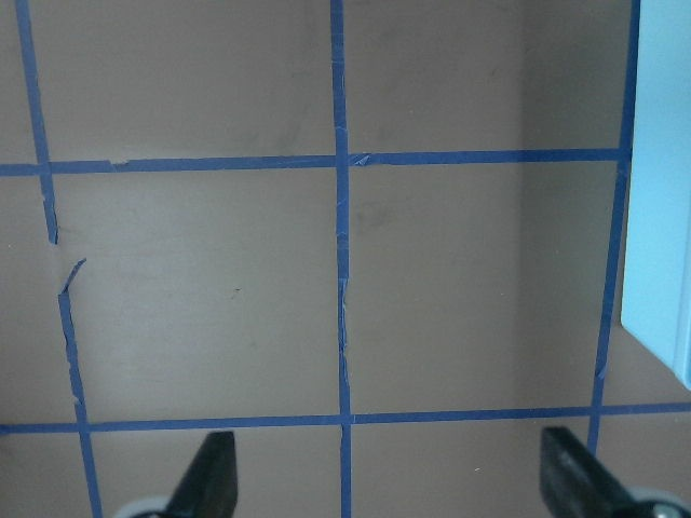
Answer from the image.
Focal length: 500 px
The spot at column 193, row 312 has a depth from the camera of 0.45 m.
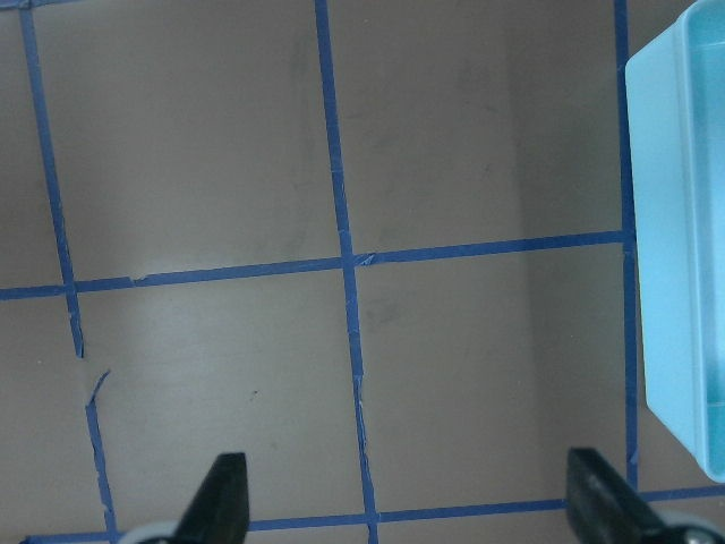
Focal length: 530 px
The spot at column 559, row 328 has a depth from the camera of 0.46 m.
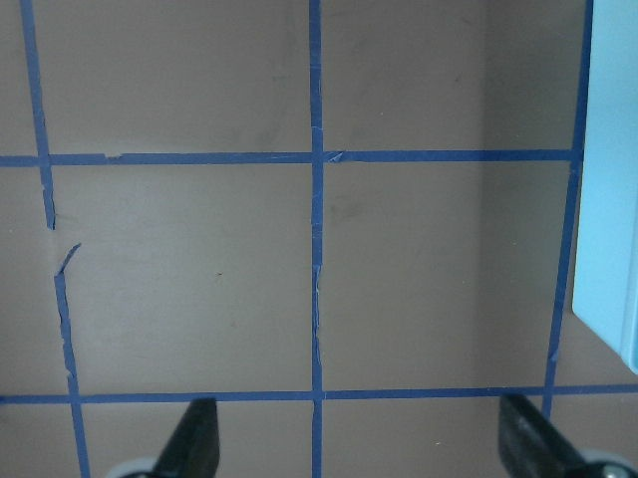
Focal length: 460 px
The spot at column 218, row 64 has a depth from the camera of 0.40 m.
